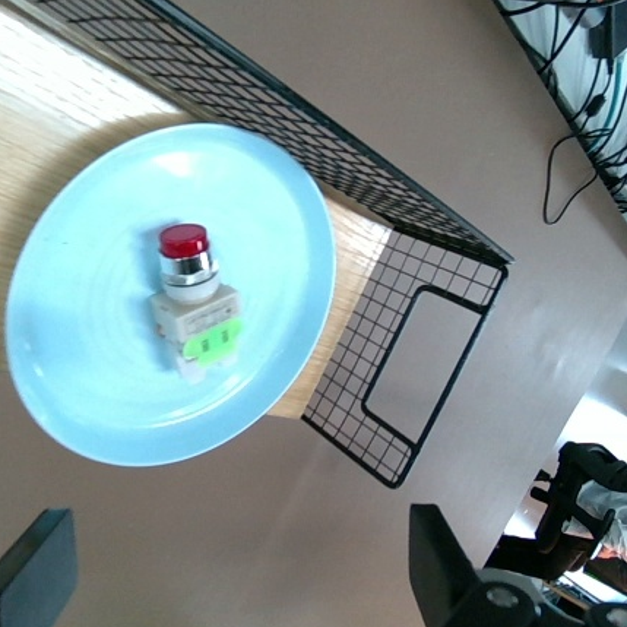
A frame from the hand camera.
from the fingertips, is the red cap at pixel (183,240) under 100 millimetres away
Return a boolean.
False
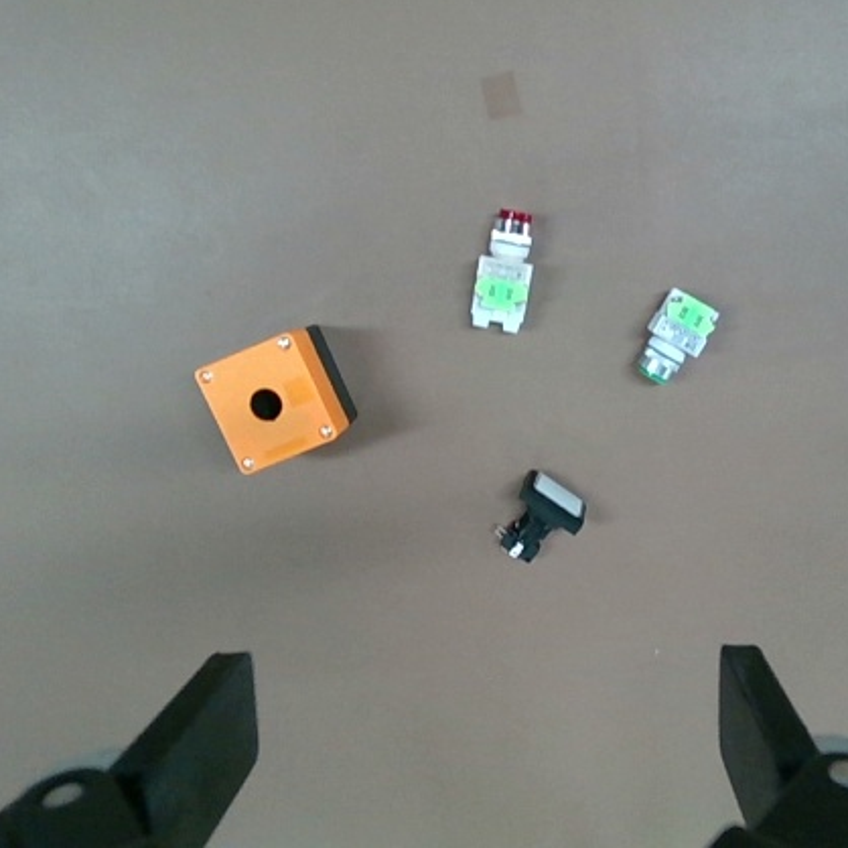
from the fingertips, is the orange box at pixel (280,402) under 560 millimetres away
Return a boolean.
True
